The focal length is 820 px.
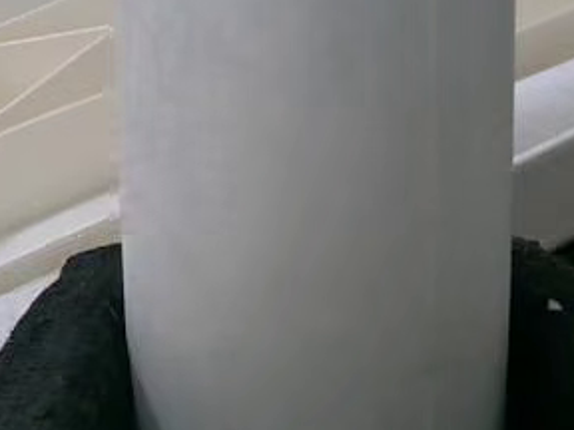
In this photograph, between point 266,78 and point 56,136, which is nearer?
point 266,78

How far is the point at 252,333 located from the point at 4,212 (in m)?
0.20

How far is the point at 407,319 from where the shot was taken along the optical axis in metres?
0.07

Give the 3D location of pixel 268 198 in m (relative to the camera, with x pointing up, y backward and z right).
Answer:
(0.001, -0.064, -0.002)

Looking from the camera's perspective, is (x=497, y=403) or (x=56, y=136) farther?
(x=56, y=136)

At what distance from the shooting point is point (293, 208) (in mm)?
64

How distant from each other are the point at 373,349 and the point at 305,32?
26 mm

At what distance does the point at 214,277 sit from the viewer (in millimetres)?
67

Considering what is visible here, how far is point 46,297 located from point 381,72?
3.9 cm

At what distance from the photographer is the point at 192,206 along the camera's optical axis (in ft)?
0.22

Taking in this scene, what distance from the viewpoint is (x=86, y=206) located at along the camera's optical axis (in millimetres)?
253

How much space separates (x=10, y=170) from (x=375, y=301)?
0.20 meters

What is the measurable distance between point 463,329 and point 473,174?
1.3 centimetres

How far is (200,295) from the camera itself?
67 millimetres

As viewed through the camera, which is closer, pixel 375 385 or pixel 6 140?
pixel 375 385

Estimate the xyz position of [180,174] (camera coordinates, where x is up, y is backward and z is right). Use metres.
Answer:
(0.003, -0.067, -0.009)

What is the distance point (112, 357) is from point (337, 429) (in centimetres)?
2.1

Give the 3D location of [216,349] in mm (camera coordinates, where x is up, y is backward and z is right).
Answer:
(-11, -67, -6)

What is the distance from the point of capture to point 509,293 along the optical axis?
0.07m

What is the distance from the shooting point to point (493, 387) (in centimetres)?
7.2

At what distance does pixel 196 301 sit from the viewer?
6.7 centimetres
